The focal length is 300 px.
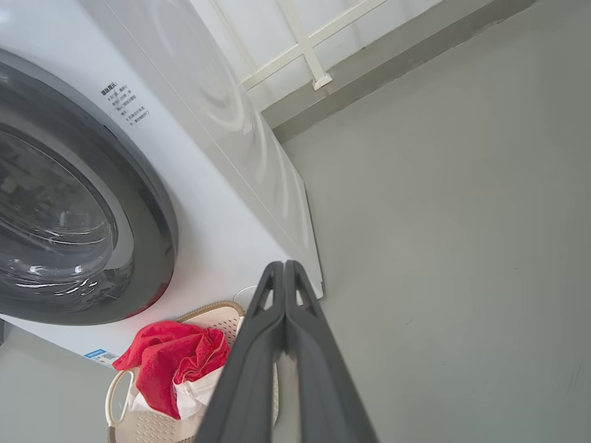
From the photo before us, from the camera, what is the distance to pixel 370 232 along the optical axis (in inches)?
28.13

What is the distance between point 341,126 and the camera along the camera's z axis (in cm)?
116.1

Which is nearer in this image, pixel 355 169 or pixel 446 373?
pixel 446 373

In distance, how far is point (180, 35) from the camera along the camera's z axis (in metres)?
0.51

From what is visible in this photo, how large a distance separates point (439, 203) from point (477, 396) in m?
0.39

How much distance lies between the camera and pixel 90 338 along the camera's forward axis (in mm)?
647

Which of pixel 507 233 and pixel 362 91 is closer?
pixel 507 233

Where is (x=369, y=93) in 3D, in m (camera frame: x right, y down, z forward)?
(0.276, -0.482, 1.202)

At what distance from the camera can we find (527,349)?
0.41 meters

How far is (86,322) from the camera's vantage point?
0.56 meters

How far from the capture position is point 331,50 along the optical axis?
1301 millimetres

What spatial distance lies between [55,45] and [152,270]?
0.32m

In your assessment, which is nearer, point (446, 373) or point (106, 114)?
point (106, 114)

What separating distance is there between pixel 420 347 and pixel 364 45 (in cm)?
124.8

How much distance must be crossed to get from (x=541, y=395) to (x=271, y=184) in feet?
1.74

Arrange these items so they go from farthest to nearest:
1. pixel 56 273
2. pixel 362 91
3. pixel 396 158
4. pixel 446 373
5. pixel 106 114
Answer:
pixel 362 91 → pixel 396 158 → pixel 56 273 → pixel 446 373 → pixel 106 114

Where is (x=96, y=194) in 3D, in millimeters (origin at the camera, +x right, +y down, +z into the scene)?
(-276, -39, 403)

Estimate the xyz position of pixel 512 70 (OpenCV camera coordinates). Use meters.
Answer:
(0.586, -0.408, 0.866)

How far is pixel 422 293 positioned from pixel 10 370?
166.6 centimetres

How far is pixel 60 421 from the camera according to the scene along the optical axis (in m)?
0.77

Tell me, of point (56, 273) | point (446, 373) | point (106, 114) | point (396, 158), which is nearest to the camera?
point (106, 114)

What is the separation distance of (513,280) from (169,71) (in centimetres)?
59.9

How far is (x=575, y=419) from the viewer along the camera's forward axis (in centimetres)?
33.7
